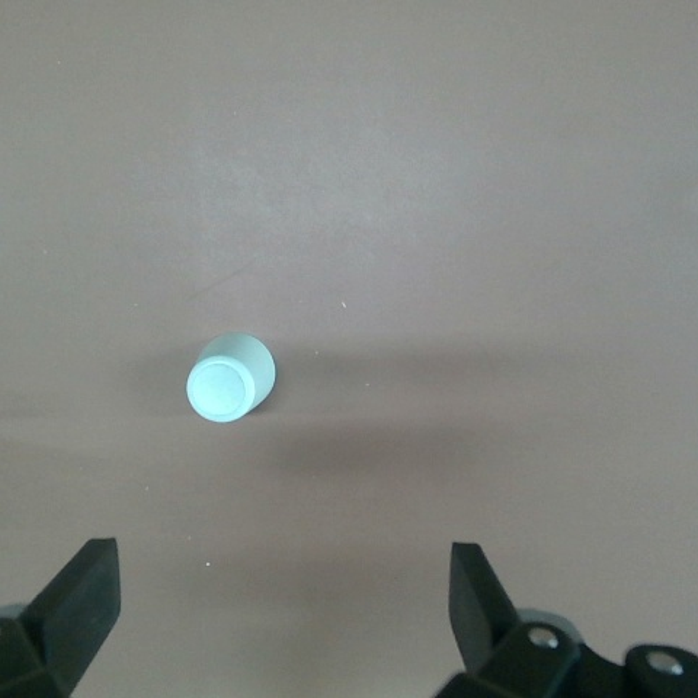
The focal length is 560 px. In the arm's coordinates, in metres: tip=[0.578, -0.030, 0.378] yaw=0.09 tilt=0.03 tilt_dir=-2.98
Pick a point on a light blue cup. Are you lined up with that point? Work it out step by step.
Light blue cup: pixel (231, 378)
Going straight down, the gripper lands at: (323, 366)
Gap right in the picture ≈ -0.072 m
Gap up in the picture ≈ 0.004 m
Picture right, in the arm's axes = (cos(yaw), sin(yaw)) = (cos(0.09), sin(0.09)) = (0.996, 0.090)
Picture up, in the arm's axes = (-sin(yaw), cos(yaw)) = (-0.090, 0.996)
Move = gap right * picture right + gap up * picture up = -0.072 * (0.996, 0.090) + 0.004 * (-0.090, 0.996) = (-0.072, -0.002) m
Target = tip + move = (0.578, -0.030) + (-0.072, -0.002) = (0.506, -0.032) m
Length of the move = sqrt((-0.072)^2 + (-0.002)^2) = 0.072 m
Lined up (within 0.02 m)? 0.072 >= 0.02, so no
